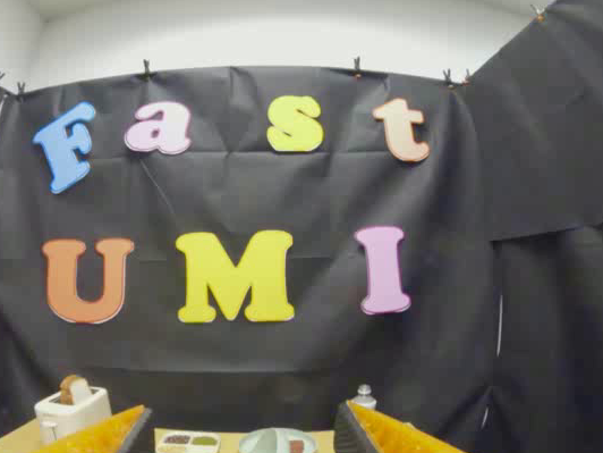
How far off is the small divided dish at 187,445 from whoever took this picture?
713mm
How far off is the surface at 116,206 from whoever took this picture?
1032mm
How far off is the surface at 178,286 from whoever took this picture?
1015mm
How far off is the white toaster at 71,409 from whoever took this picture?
576mm
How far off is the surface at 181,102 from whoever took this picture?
1128mm
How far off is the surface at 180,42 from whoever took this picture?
1276mm
